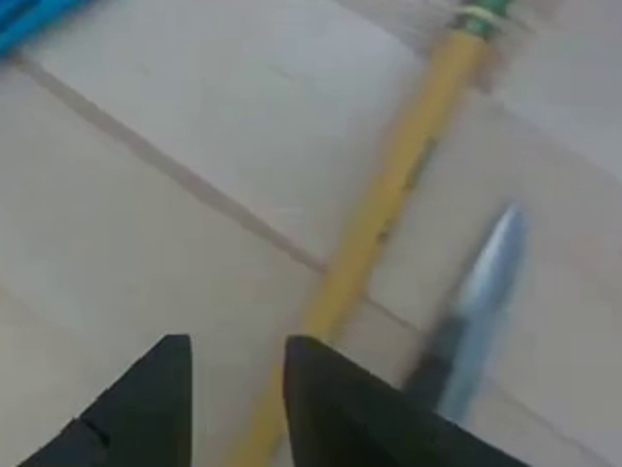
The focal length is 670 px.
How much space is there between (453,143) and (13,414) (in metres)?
0.106

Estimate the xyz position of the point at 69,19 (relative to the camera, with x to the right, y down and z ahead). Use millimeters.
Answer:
(-51, -45, 136)

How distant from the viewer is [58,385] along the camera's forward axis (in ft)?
0.446

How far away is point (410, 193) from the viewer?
13.7 cm

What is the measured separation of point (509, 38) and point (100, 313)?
97 millimetres

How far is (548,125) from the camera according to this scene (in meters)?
0.137

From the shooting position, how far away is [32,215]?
13.6 cm

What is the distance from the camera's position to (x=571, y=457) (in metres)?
0.138

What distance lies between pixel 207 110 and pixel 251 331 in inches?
1.80

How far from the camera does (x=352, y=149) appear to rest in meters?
0.137

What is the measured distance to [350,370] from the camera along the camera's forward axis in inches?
3.70

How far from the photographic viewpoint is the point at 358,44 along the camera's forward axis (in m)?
0.137

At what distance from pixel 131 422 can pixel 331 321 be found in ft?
0.224

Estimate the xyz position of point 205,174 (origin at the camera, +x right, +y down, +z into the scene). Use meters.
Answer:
(-0.022, -0.012, 0.136)

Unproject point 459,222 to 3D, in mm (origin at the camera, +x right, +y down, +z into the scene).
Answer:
(27, -2, 137)

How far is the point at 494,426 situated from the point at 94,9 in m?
0.116

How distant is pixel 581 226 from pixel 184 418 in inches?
3.51

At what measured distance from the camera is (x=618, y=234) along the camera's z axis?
0.452ft
